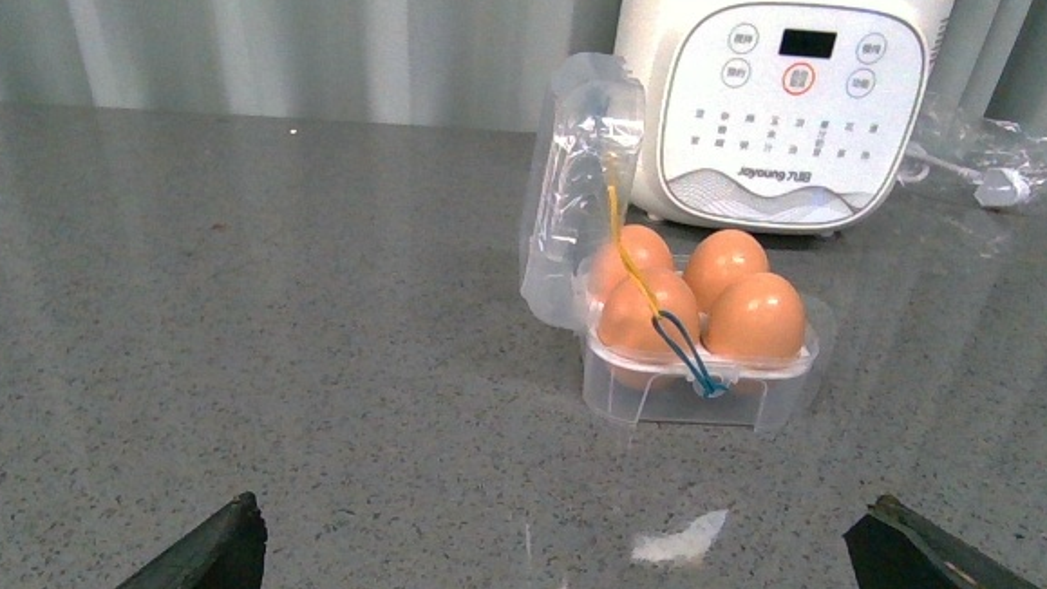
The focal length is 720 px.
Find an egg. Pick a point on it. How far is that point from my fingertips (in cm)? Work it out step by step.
Where the fingertips would meet: at (556, 522), depth ≈ 10.2 cm
Egg: at (756, 322), depth ≈ 30.0 cm
Ahead = object depth - fingertip depth = 30.0 - 10.2 = 19.8 cm
Right of the fingertips ≈ 10.1 cm
Down from the fingertips ≈ -4.1 cm
Straight-line distance = √(ahead² + right² + down²) = √(19.8² + 10.1² + (-4.1)²) = 22.6 cm
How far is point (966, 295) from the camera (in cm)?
46.0
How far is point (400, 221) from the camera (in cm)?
51.4
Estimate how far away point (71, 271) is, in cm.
42.2
